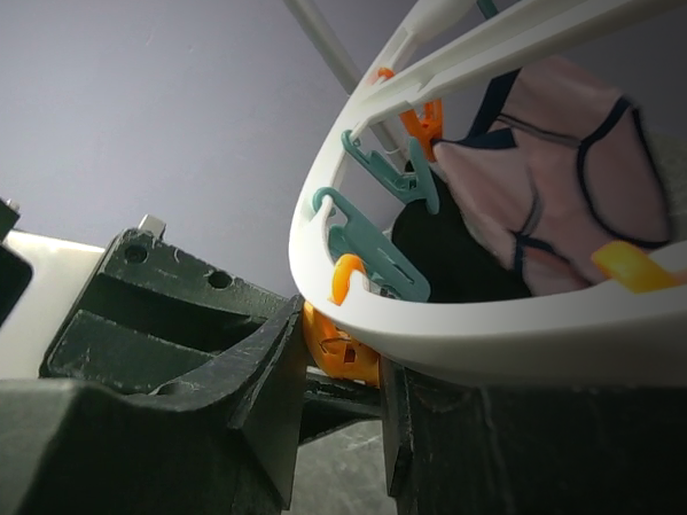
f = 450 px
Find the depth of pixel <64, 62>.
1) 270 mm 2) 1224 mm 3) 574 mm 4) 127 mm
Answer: 3
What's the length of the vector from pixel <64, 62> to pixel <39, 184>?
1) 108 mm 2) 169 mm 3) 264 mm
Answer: 2
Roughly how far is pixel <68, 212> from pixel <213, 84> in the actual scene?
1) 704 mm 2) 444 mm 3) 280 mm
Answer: 3
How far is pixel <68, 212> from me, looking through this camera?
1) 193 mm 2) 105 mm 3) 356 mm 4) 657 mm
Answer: 4
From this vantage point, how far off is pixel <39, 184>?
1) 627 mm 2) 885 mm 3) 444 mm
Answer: 1
